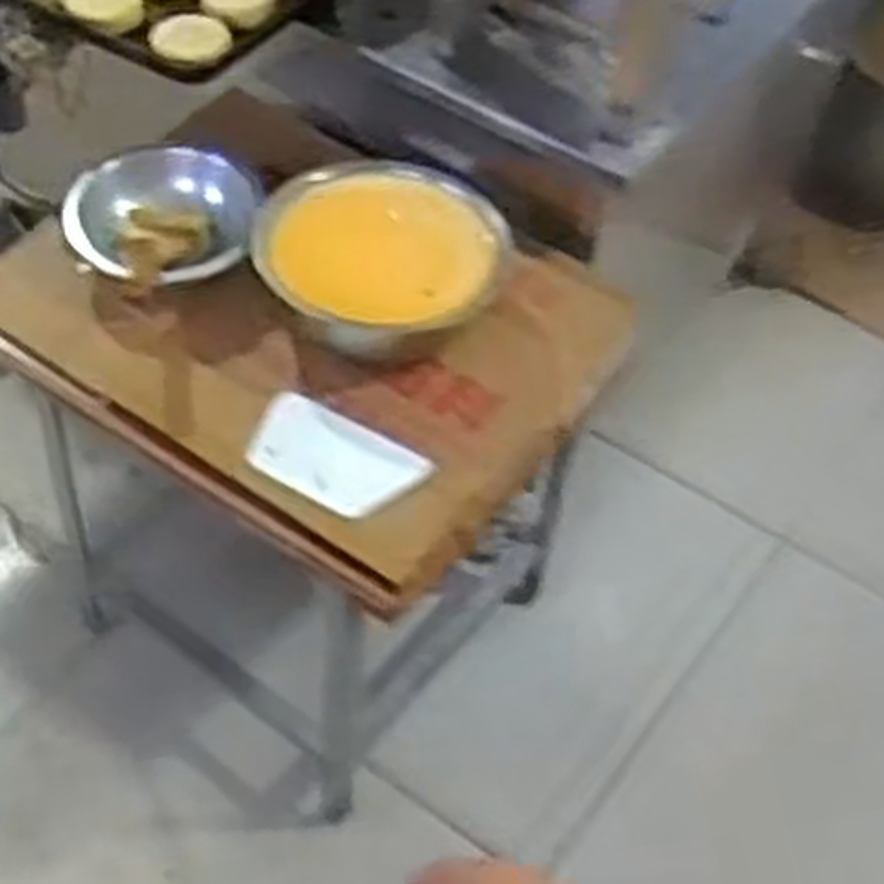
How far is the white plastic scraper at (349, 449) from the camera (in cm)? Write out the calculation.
Opposite edges: (264, 411), (413, 489)
Physical size: about 14.4 cm
Size in the image = sqrt((413 - 264)^2 + (489 - 411)^2) = 168 px
Focal length: about 1380 px
Distance = focal length * physical size / size in the image = 1380 * 14.4 / 168 = 118.3 cm
